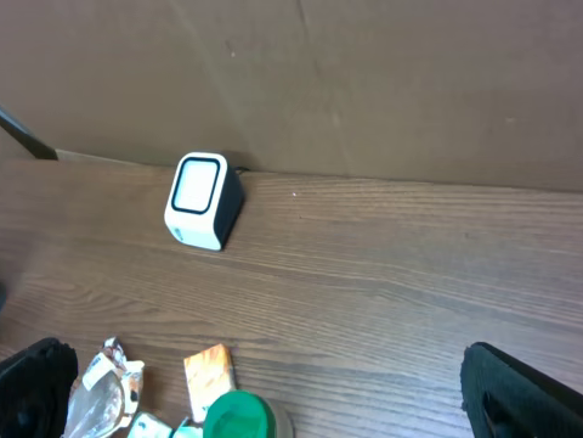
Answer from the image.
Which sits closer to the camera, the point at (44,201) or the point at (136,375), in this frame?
the point at (136,375)
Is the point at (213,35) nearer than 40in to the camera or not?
yes
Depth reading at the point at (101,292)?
24.1in
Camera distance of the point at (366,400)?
16.5in
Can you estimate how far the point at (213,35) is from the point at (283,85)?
3.8in
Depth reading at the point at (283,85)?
18.6in
